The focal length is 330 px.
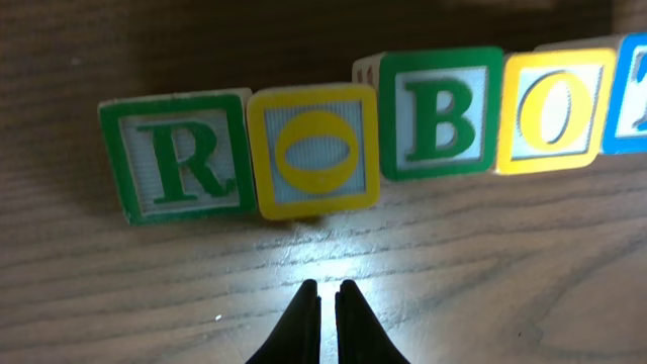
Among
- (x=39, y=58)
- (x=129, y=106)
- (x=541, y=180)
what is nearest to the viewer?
(x=129, y=106)

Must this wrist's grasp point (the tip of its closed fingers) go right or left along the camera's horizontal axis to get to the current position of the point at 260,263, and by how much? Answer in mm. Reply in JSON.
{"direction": "left", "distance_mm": 22}

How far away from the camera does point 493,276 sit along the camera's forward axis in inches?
5.23

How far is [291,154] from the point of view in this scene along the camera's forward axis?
76 mm

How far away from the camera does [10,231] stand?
0.333 feet

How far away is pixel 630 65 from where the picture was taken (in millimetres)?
81

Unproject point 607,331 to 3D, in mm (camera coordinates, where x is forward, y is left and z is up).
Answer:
(151, -131, -69)

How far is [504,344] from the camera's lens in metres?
0.145

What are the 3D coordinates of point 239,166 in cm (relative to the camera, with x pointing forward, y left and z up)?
(7.5, 2.0, 0.4)

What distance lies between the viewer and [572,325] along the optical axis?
0.483 feet

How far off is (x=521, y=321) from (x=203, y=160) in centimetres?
14.7

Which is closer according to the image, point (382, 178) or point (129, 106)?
point (129, 106)

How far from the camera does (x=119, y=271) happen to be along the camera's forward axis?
0.362 feet

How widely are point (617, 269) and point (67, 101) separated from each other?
215mm

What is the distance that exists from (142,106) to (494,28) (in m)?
0.104

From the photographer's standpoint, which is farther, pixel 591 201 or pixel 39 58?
pixel 591 201

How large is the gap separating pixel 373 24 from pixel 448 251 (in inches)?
3.37

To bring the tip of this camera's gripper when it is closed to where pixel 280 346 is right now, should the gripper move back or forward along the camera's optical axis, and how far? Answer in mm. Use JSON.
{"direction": "back", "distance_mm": 33}

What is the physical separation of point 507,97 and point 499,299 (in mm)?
95

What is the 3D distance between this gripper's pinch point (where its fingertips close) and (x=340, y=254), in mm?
27

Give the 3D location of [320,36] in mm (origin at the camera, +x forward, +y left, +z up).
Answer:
(97, 1, 43)

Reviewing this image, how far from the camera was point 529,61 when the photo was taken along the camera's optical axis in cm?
7.7

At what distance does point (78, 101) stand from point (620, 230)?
203 mm

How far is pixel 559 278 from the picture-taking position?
138mm

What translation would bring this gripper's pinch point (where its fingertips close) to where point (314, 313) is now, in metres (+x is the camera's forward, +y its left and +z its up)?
(-0.012, 0.002, 0.000)

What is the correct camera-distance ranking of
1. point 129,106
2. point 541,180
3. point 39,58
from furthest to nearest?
1. point 541,180
2. point 39,58
3. point 129,106

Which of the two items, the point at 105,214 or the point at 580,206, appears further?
the point at 580,206
